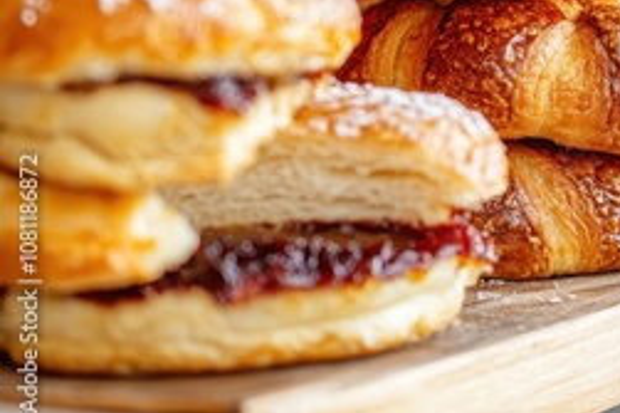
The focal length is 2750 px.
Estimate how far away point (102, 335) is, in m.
0.65
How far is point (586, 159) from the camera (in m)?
0.82
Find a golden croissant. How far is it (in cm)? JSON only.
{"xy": [581, 60], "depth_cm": 80.7}
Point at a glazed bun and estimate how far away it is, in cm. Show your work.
Location: (361, 164)
Endpoints: (166, 196), (500, 142)
Span in pixels = √((500 - 166)² + (196 - 142)²) = 338 px
Actual span ≈ 8.3 cm
Depth = focal length · actual span / span in pixels = 2750 · 8.3 / 338 = 67.5 cm
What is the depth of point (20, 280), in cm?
64.7
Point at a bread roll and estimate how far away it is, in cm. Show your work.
Location: (243, 325)
Endpoints: (6, 344), (460, 305)
Span in pixels = √((460 - 6)² + (344 - 305)²) = 456 px
Actual span ≈ 10.9 cm
Depth = focal length · actual span / span in pixels = 2750 · 10.9 / 456 = 65.7 cm
